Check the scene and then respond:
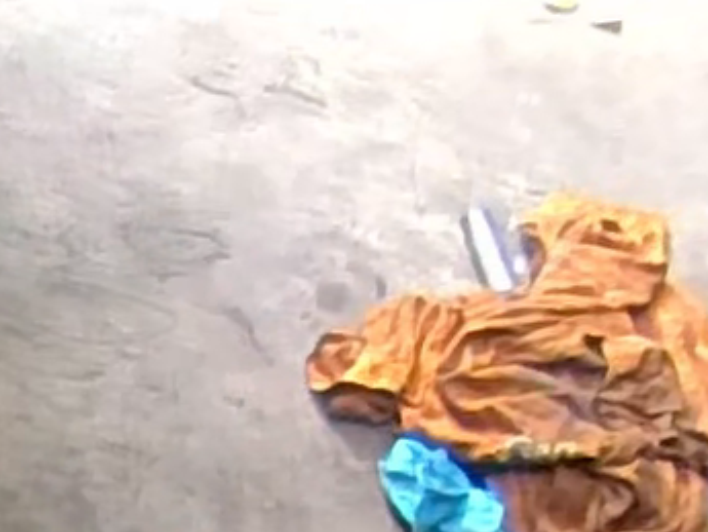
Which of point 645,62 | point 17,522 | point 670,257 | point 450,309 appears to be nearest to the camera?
point 17,522

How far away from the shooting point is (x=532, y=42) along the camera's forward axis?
135.5 centimetres

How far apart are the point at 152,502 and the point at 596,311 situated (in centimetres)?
37.0

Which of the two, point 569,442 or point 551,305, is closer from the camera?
point 569,442

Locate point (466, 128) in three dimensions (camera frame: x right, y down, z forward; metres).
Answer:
(0.102, -0.125, 1.267)

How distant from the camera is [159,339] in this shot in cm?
108.3

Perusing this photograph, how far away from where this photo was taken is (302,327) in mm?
1108

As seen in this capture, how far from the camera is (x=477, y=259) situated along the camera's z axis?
116.4 centimetres

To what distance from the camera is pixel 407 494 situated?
961 mm

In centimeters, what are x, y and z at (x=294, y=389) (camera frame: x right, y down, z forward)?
(-4.6, 9.5, 105.3)

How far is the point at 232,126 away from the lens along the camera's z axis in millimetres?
1238

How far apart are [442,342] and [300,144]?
0.282m

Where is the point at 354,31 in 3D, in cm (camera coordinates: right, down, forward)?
(0.0, -22.4, 132.6)

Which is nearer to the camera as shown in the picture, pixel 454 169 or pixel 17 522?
pixel 17 522

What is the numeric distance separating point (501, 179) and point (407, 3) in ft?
0.678

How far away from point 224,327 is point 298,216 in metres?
0.133

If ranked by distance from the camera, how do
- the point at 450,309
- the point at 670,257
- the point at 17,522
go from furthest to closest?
the point at 670,257
the point at 450,309
the point at 17,522

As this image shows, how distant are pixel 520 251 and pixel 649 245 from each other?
4.20 inches

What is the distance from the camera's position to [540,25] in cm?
136.9

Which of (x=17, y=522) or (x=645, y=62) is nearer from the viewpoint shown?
(x=17, y=522)

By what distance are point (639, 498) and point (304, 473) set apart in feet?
0.776

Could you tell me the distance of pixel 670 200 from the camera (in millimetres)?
1235

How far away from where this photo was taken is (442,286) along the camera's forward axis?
1149mm
